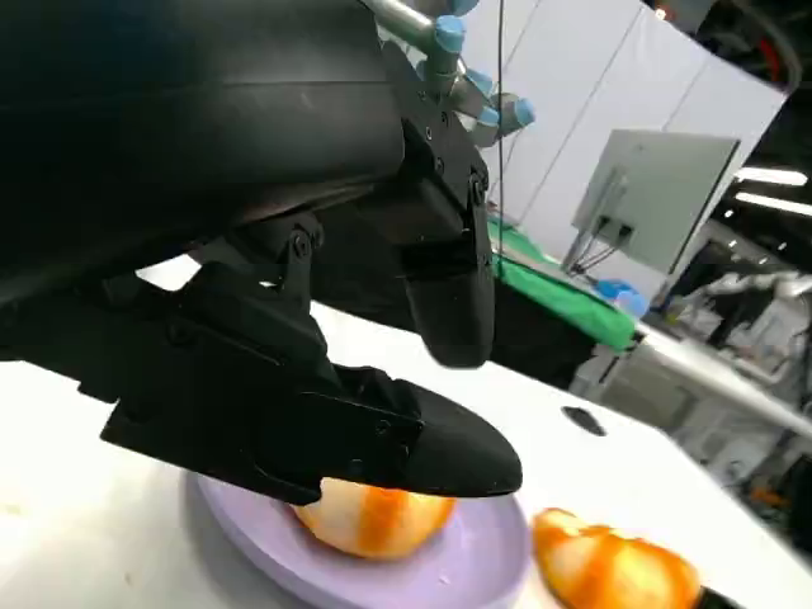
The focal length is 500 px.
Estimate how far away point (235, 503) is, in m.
0.238
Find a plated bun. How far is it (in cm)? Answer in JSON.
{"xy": [376, 518], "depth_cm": 22.7}
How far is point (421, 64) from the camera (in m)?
1.174
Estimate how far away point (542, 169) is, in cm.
215.0
